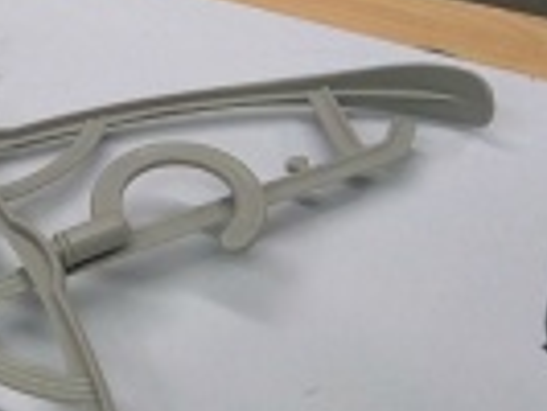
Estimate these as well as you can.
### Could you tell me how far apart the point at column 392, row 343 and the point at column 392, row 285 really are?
3 cm

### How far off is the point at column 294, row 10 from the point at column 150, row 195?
19 cm

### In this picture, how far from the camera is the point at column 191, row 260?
35 cm

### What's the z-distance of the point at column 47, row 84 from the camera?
44 cm

